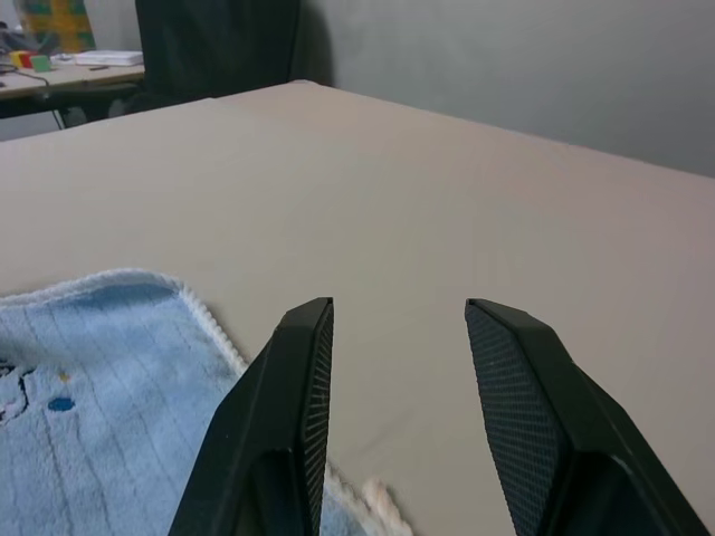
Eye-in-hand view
How far are the surface at <311, 396> and the surface at <530, 389> from each other? Answer: About 3.4 centimeters apart.
When you look at this picture and think about how far things are from the camera, which would you say is nearer, the surface at <554, 377> or the surface at <196, 240>? Answer: The nearer one is the surface at <554, 377>.
please estimate depth for the surface at <311, 396> Answer: Its depth is about 6.5 centimeters.
For this image, determine the depth of the surface at <521, 381>. Answer: I'd estimate 7.1 centimeters.
In this picture, how far from the camera is the surface at <530, 389>? Answer: Somewhere near 6.8 centimeters.
